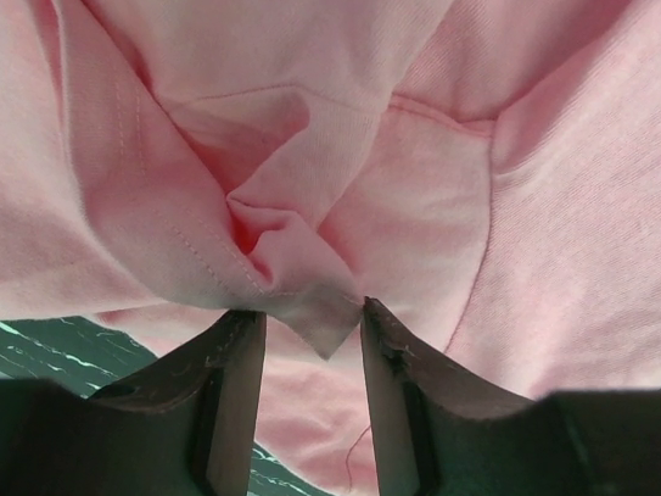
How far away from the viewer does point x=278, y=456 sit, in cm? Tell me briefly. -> Point x=278, y=456 sits 21.3 cm from the camera.
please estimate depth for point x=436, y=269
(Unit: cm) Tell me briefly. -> The range from the camera to point x=436, y=269 is 14.6 cm.
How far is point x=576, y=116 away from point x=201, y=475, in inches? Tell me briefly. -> Point x=201, y=475 lies at a distance from point x=576, y=116 of about 3.8 in.
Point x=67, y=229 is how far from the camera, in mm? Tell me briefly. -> The depth of point x=67, y=229 is 147 mm.
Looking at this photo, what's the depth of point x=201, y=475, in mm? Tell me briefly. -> Relative to the camera, point x=201, y=475 sits at a depth of 66 mm.
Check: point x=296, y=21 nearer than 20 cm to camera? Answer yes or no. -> Yes
